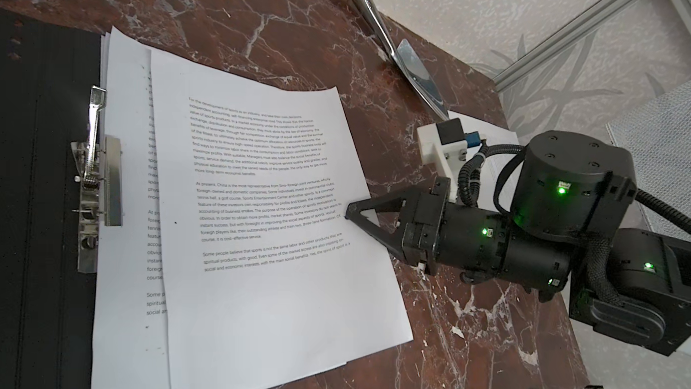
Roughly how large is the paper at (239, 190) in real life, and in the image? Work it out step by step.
Real span ≈ 31.7 cm
Opposite edges: (200, 66), (298, 378)
Span in pixels = √((298 - 200)² + (378 - 66)²) = 327 px
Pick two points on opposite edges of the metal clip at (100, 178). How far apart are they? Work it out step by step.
Real span ≈ 3.4 cm
Opposite edges: (75, 180), (119, 178)
Span in pixels = √((119 - 75)² + (180 - 178)²) = 44 px
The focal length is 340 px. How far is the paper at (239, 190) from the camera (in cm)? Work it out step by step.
Distance = focal length × real span / span in pixels = 340 × 31.7 / 327 = 33.0 cm
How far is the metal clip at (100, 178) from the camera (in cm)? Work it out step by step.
Distance = focal length × real span / span in pixels = 340 × 3.4 / 44 = 26.3 cm
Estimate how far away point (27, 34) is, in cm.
27.3
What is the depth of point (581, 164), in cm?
23.1
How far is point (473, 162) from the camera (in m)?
0.329
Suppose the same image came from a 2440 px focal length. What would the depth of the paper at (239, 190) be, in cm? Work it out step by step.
Distance = focal length × real span / span in pixels = 2440 × 31.7 / 327 = 236.5 cm
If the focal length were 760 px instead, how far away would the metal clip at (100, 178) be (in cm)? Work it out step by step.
Distance = focal length × real span / span in pixels = 760 × 3.4 / 44 = 58.7 cm
